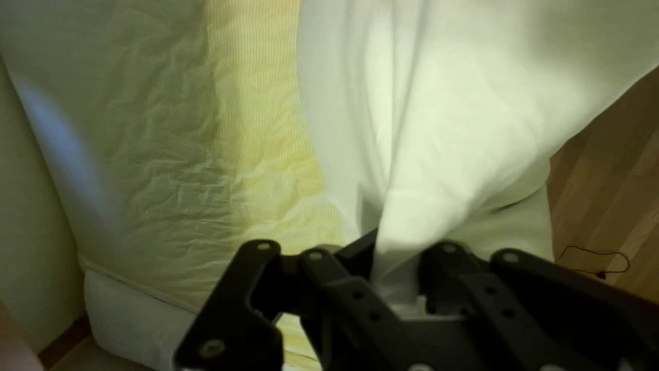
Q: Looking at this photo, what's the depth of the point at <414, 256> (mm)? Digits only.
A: 129
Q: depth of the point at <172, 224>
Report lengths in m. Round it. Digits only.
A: 1.40
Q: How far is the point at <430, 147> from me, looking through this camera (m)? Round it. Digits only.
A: 0.14
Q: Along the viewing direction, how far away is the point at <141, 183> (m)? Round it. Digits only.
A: 1.33
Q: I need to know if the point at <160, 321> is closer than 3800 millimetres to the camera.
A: Yes
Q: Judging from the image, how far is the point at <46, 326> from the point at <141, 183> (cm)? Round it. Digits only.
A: 97
